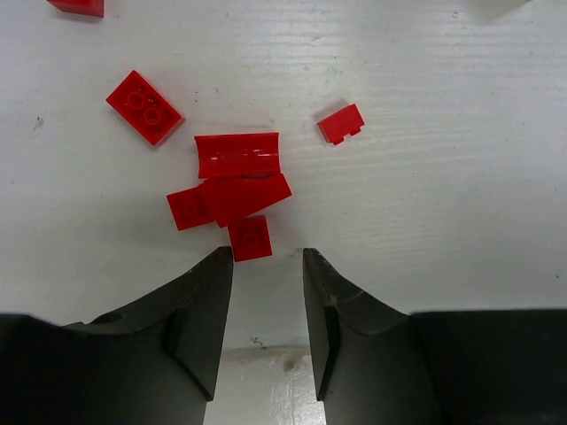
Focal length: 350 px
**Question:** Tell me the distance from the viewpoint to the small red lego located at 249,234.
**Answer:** 14 cm

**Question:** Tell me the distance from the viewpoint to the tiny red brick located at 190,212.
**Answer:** 15 cm

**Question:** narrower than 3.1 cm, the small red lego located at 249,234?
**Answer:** yes

